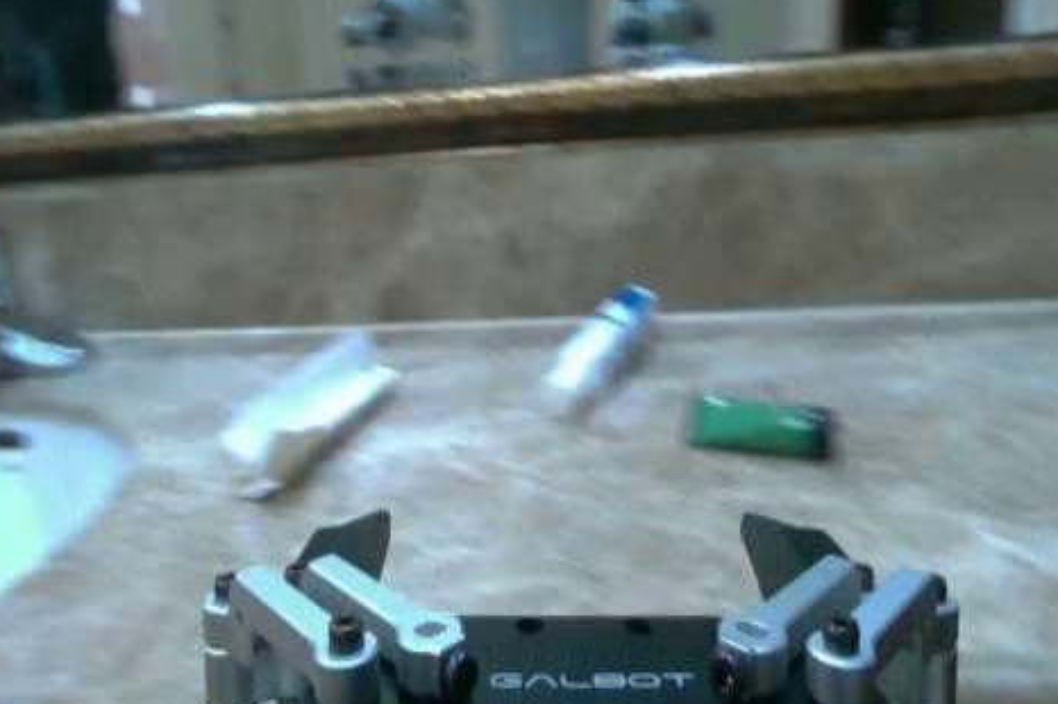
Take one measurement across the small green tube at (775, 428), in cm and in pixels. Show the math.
Physical span ≈ 9.8 cm
Edges: (688, 419), (834, 435)
Span in pixels = √((834 − 688)² + (435 − 419)²) = 147 px
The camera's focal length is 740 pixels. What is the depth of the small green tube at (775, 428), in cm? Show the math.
Depth = focal length × physical span / span in pixels = 740 × 9.8 / 147 = 49.3 cm
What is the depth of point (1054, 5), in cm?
88.6
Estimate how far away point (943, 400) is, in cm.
54.0
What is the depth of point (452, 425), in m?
0.58
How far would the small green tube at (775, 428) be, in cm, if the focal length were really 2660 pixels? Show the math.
Depth = focal length × physical span / span in pixels = 2660 × 9.8 / 147 = 177.3 cm
